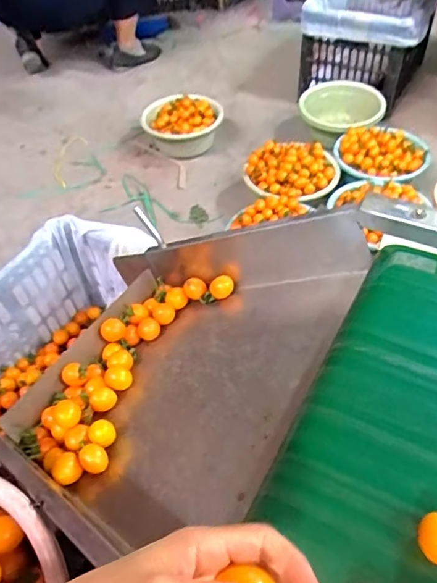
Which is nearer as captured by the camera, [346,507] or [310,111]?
[346,507]

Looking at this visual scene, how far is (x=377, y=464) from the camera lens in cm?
32.8

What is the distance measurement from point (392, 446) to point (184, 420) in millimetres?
219

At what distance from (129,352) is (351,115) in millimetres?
1373

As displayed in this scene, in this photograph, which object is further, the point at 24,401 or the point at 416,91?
the point at 416,91

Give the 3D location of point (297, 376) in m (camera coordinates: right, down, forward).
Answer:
(0.081, 0.088, 0.455)

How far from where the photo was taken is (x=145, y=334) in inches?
24.35

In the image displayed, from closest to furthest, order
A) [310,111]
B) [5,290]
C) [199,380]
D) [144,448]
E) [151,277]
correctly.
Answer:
[144,448]
[199,380]
[151,277]
[5,290]
[310,111]

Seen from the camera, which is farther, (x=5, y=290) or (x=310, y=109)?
(x=310, y=109)

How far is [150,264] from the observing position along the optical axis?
2.272 ft

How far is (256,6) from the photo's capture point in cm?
235.3

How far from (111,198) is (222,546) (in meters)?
1.34

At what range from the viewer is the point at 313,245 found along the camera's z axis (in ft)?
1.86

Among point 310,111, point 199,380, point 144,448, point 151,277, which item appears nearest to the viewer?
point 144,448

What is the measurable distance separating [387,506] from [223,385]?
0.716 feet

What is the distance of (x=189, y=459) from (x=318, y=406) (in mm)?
142

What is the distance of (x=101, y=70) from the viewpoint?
2118mm

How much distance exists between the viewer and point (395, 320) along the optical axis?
419 millimetres

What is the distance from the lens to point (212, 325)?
602mm

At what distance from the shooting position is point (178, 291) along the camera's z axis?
2.146ft

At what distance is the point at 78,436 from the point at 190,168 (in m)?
1.14

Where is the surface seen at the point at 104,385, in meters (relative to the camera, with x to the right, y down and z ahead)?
(-0.140, 0.117, 0.552)

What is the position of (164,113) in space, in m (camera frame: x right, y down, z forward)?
(-0.175, -0.572, 1.583)
